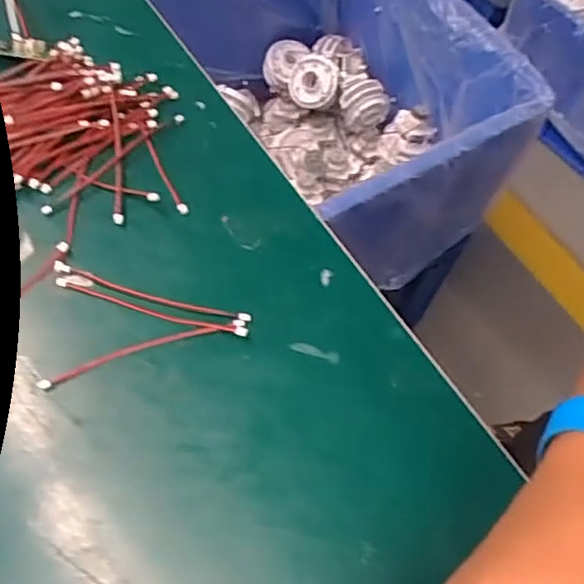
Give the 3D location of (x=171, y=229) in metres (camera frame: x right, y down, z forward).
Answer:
(-0.070, -0.036, 0.364)

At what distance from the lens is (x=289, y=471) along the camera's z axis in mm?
303

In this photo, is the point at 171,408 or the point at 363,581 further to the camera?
the point at 171,408

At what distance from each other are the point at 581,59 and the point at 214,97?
3.412 feet

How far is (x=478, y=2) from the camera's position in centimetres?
131.5

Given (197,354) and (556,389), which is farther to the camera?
(556,389)

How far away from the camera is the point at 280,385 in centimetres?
32.4

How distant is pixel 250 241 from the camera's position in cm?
36.0

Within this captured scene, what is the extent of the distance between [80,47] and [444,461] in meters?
0.34

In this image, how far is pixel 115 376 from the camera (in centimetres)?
31.7

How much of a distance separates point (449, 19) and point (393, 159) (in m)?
0.19

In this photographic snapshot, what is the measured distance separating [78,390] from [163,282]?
73 millimetres

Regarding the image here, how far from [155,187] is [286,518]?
7.91 inches

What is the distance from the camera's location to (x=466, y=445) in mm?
312

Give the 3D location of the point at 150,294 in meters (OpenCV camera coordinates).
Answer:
(-0.078, 0.001, 0.342)

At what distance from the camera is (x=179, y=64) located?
42.6 centimetres

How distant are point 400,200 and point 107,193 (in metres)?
0.33

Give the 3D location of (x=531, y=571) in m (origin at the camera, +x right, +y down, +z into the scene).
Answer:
(0.081, 0.094, 0.211)

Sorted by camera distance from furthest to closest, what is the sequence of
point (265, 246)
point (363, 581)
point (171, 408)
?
point (265, 246) → point (171, 408) → point (363, 581)

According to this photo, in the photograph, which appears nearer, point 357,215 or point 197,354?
point 197,354

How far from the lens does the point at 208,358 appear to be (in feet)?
1.07

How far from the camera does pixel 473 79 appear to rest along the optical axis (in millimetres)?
742

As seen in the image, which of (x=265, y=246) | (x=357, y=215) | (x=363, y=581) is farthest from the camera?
(x=357, y=215)
